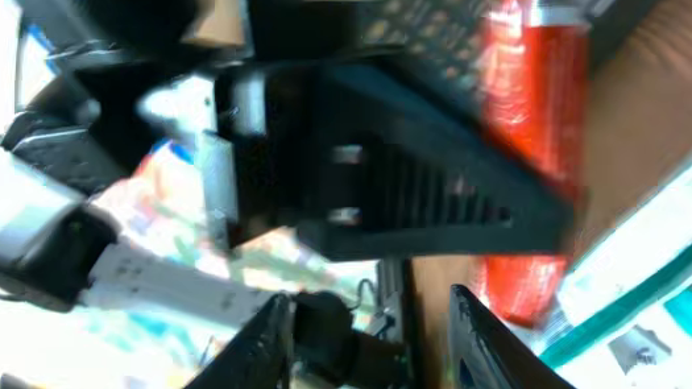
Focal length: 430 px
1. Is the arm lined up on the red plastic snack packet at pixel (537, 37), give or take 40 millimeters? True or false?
false
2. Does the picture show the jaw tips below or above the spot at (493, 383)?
above
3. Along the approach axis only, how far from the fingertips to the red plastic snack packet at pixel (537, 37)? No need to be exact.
34 millimeters
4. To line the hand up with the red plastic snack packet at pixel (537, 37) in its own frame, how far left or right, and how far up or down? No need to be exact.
right: 43 millimeters and up: 57 millimeters
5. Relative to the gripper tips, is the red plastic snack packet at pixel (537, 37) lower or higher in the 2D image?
higher
